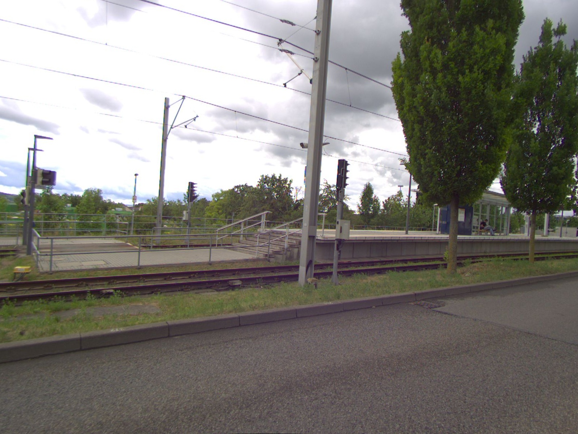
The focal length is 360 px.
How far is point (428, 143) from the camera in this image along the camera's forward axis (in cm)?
1045

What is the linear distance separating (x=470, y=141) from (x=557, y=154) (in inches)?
227

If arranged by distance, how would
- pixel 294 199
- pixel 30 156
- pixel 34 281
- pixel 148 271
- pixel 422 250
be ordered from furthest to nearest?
pixel 294 199 → pixel 422 250 → pixel 30 156 → pixel 148 271 → pixel 34 281

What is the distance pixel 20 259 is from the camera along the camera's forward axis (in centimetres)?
1110

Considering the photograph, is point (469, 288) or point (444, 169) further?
point (444, 169)

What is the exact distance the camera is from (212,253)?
13563 millimetres

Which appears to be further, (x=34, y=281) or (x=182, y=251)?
(x=182, y=251)

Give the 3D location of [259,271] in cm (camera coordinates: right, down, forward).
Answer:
(-100, 173, 1176)

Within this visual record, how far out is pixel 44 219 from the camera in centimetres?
2259

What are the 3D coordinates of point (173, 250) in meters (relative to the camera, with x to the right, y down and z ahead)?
(-4.62, 1.30, 13.90)

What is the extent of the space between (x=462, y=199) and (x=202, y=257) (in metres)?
8.63

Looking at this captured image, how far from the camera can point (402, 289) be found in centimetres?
728

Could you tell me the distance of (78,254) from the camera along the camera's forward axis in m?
12.0

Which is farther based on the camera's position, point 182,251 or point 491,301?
point 182,251

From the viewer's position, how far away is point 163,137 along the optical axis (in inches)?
742

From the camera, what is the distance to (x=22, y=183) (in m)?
14.2

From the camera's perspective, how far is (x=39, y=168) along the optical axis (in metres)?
11.9

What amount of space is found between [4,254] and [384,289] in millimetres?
12793

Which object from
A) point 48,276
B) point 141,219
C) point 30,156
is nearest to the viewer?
point 48,276

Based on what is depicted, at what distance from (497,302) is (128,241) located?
51.3 feet

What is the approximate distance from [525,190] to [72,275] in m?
15.6

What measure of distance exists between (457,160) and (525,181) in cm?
467

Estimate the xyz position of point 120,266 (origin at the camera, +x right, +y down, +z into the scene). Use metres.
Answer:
(-5.21, 1.47, 10.66)
